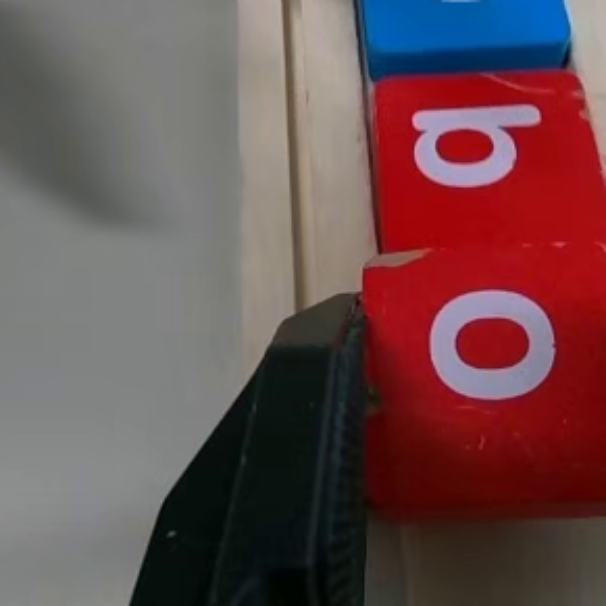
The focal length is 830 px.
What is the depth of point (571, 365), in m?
0.087
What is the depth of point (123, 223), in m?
0.115
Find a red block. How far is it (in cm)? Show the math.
Pixel: (502, 396)
Edges: (500, 248), (507, 514)
Size in the image = √((507 − 500)² + (514 − 248)²) = 266 px
True size ≈ 2.9 cm
Distance = focal length × true size ÷ size in the image = 830 × 2.9 ÷ 266 = 9.0 cm
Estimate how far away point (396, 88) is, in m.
0.116
